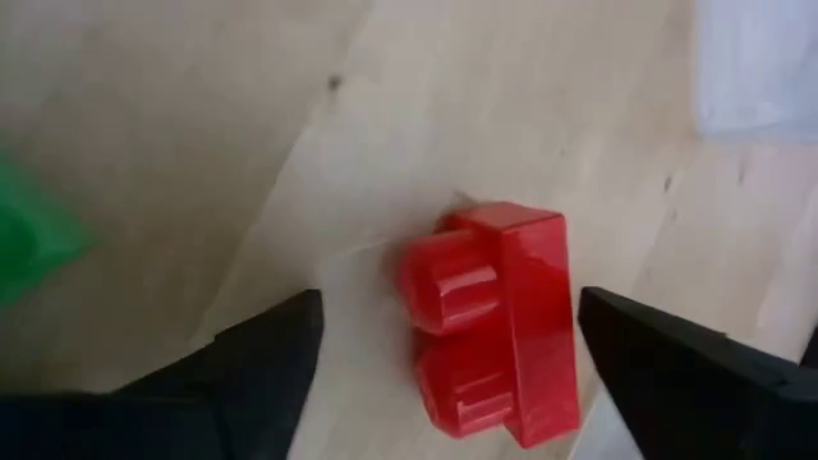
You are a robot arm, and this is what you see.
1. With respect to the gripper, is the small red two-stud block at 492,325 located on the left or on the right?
Right
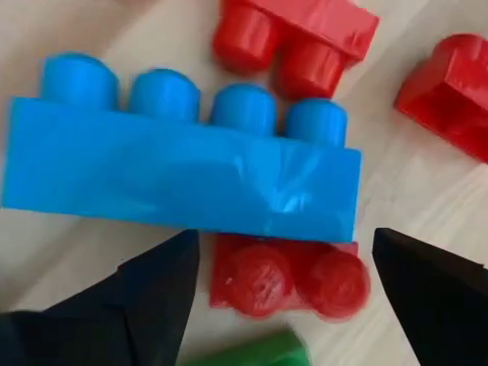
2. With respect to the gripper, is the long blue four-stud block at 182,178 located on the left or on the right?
Left
